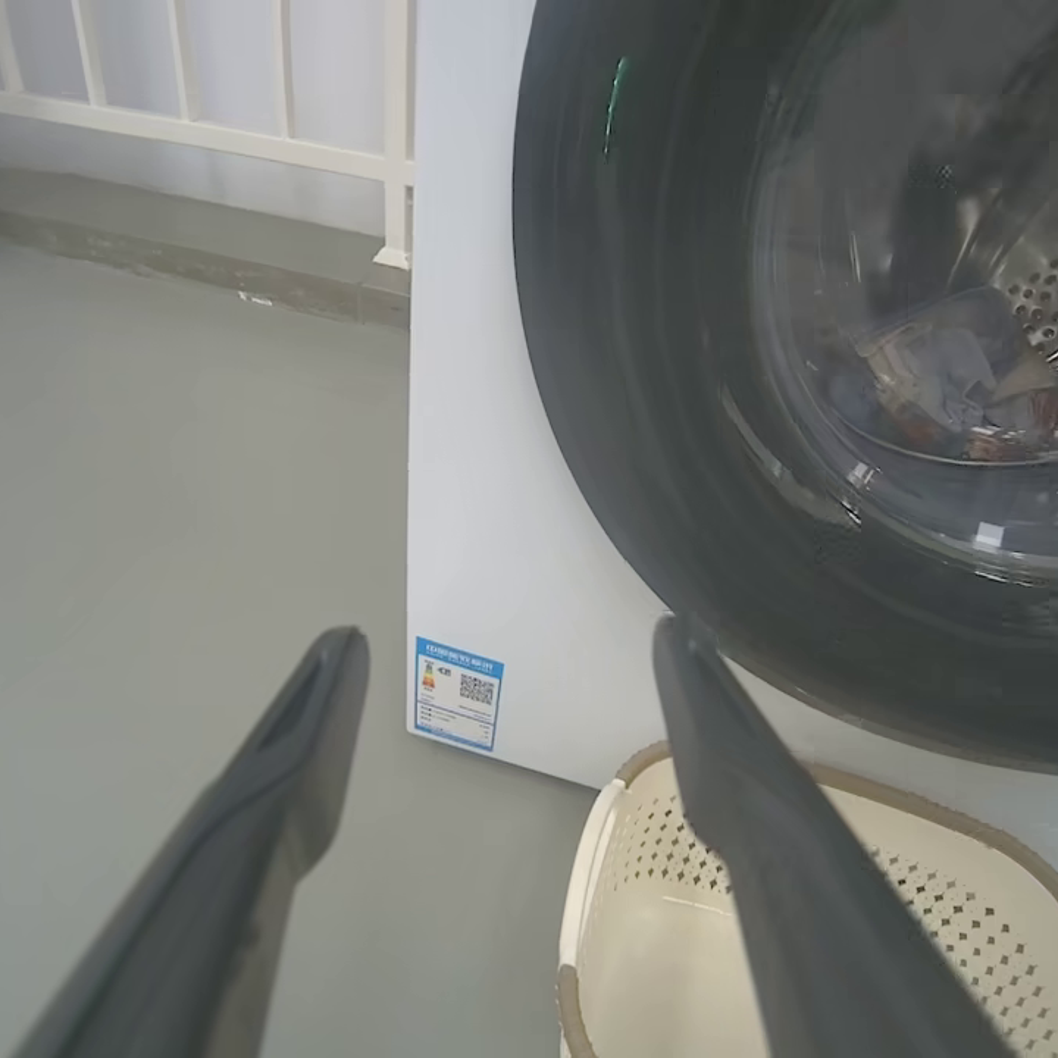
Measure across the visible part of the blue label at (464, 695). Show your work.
Actual span ≈ 6.4 cm
Edge pixels: (415, 690), (498, 699)
Span in the image = sqrt((498 - 415)^2 + (699 - 690)^2) = 83 px
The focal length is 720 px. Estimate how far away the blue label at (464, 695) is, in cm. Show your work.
Distance from the camera = focal length * actual span / span in the image = 720 * 6.4 / 83 = 55.5 cm
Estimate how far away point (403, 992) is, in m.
0.435
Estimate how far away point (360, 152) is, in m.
0.995
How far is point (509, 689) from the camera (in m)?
0.500
